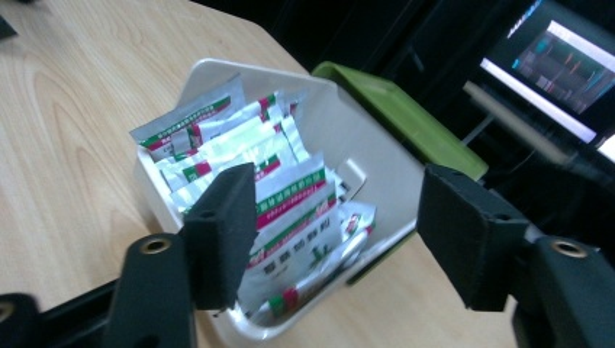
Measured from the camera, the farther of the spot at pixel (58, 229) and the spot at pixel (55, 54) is the spot at pixel (55, 54).
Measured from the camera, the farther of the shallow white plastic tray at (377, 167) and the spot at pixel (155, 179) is the shallow white plastic tray at (377, 167).
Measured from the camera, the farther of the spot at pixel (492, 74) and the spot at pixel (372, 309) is the spot at pixel (492, 74).
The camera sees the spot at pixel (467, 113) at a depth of 168.3 cm.
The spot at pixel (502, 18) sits 150.2 cm from the camera.
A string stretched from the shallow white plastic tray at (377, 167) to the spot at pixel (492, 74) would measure 157.2 cm.
